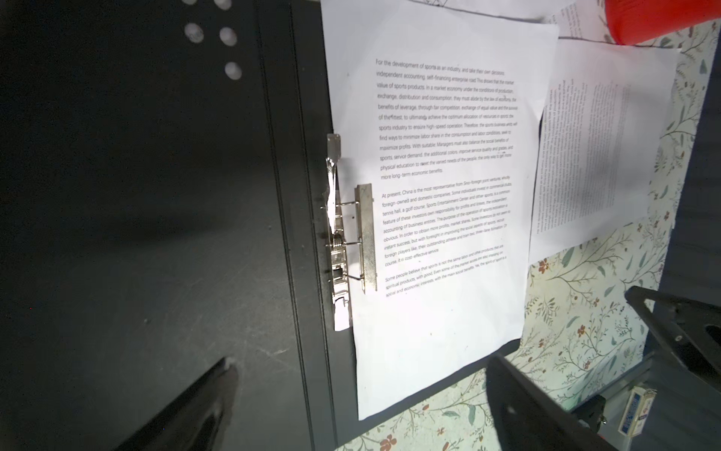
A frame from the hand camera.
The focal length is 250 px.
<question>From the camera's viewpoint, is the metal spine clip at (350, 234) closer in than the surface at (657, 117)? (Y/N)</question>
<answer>Y</answer>
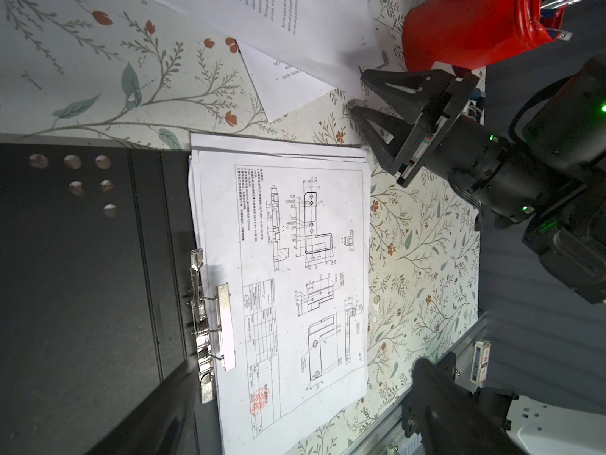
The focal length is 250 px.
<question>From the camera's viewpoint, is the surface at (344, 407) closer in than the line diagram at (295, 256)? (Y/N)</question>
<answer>N</answer>
